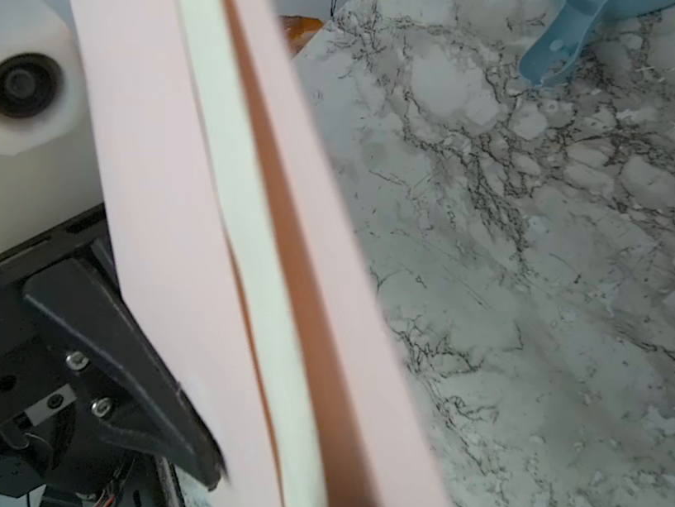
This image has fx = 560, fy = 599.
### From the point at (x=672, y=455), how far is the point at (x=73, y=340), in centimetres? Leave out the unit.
26.8

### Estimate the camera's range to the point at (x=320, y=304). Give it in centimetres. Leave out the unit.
7.5

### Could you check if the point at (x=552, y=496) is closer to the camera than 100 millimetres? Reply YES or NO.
NO

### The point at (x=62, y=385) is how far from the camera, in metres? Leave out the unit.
0.186

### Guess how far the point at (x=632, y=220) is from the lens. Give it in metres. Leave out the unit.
0.331

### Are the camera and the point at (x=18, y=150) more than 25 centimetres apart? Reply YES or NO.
NO

